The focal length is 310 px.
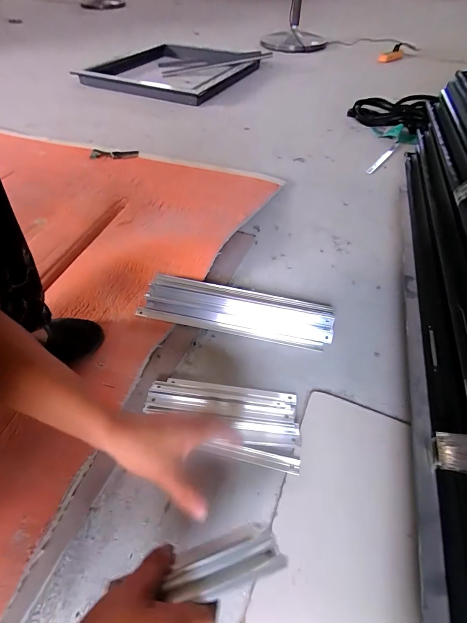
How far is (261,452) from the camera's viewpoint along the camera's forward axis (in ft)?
1.41

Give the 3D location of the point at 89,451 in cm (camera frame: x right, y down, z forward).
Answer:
(-20.0, 19.5, 42.4)

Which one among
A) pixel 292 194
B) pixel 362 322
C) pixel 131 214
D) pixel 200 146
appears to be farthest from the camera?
pixel 200 146

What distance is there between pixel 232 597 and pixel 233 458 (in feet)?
0.47

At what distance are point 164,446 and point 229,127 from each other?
1.47m

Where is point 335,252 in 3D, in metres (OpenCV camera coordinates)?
(0.241, -0.139, 0.722)

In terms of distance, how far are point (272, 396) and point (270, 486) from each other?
123 mm

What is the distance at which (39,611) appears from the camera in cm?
33.6

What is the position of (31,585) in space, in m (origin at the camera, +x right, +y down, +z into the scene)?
(-0.229, 0.310, 0.346)

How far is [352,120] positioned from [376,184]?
52.5cm

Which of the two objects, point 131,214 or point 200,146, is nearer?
point 131,214

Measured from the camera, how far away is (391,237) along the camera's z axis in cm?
70.7

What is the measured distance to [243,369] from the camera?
0.52 metres

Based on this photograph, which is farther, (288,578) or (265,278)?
(265,278)

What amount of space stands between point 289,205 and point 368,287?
1.132 feet

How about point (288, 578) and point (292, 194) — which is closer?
point (288, 578)

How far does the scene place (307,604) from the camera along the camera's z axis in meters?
0.34

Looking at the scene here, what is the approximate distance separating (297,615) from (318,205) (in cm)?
82.9

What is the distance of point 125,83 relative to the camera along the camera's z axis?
140.3 cm

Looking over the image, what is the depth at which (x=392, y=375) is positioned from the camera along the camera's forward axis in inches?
20.31

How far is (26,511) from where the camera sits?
1.253 feet

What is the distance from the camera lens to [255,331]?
56.3 cm

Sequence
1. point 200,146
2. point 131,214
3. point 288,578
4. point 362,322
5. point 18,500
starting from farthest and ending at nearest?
point 200,146 → point 131,214 → point 362,322 → point 18,500 → point 288,578
